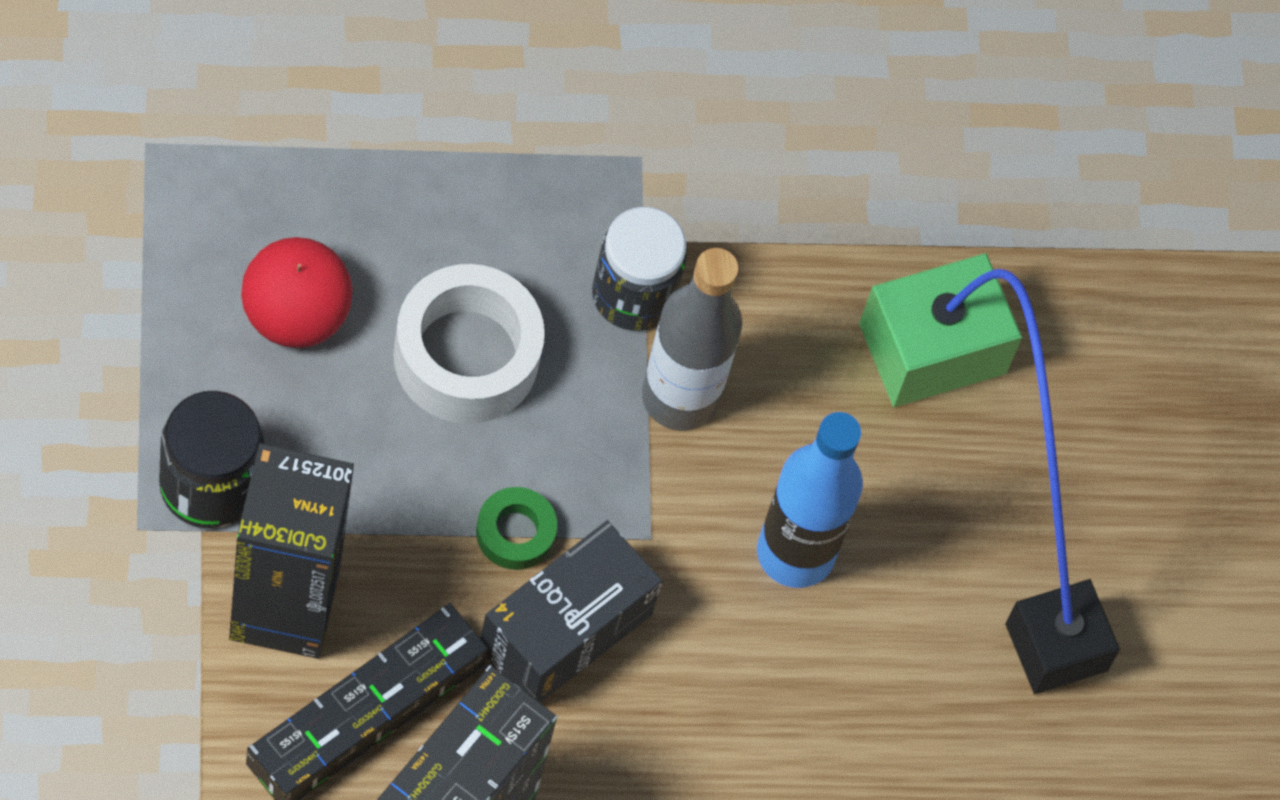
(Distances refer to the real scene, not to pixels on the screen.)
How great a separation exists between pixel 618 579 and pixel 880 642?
21.7 cm

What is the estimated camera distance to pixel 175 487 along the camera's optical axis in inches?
139.23

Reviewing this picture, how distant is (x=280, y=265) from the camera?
3.600 m

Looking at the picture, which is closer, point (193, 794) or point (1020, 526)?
point (1020, 526)

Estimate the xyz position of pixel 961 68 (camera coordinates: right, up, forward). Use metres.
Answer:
(0.316, 0.326, 4.751)

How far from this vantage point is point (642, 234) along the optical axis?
11.867 ft

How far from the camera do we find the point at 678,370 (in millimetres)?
3567

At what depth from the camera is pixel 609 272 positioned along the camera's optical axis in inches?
142.63

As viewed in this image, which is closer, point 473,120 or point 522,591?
point 522,591

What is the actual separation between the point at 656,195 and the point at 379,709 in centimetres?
124.3

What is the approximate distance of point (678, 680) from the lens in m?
3.584

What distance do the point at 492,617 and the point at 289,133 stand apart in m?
1.229

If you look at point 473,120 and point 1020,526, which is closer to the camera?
point 1020,526

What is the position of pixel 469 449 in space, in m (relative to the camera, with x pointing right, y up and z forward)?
(-0.128, -0.037, 3.638)

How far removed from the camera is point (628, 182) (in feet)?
12.275

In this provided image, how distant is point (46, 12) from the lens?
4669 millimetres

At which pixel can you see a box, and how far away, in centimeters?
(570, 612), 351.9 centimeters

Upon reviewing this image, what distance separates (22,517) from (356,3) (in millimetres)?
627
